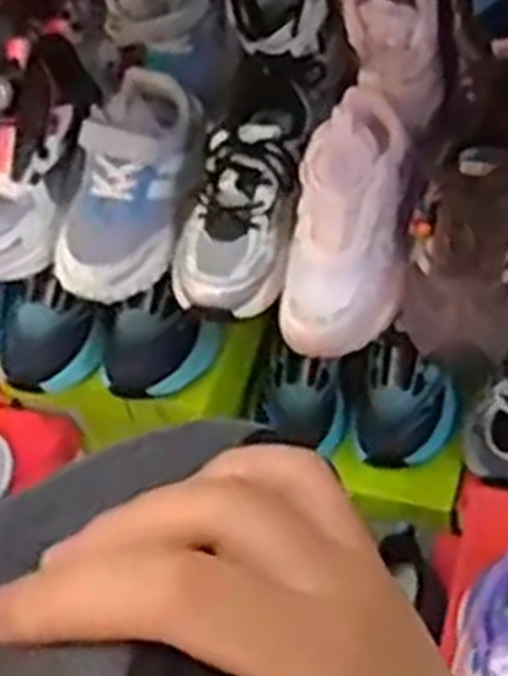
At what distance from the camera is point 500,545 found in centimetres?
88.7

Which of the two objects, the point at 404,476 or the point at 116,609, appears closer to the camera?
the point at 116,609

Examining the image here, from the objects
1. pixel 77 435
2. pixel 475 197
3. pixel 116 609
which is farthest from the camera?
pixel 77 435

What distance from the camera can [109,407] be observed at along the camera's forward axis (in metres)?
1.054

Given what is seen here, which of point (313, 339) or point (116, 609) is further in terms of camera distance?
point (313, 339)

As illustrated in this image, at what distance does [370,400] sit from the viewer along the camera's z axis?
1.021 meters

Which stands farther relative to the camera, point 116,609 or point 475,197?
point 475,197

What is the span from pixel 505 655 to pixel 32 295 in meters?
0.542

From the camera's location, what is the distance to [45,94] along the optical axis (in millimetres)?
857

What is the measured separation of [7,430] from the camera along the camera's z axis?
3.591 feet

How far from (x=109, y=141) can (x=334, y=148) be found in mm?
183

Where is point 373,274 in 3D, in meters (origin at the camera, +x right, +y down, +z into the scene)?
(0.089, -0.047, 0.787)

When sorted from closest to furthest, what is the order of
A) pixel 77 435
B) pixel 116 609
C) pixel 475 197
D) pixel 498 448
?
pixel 116 609 → pixel 475 197 → pixel 498 448 → pixel 77 435

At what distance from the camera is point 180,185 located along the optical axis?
0.868 meters

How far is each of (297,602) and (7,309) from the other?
86.4 cm

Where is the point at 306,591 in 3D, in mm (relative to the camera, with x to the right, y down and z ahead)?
(11, 54, 226)

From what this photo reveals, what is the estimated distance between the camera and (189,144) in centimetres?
87.5

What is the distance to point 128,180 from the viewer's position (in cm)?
82.8

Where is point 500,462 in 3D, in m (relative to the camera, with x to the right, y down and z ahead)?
(0.233, 0.118, 0.987)

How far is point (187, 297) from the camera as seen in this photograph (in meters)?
0.809

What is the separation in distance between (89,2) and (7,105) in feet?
0.384

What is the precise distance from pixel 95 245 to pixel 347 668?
633mm

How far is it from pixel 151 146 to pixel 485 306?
0.282 m
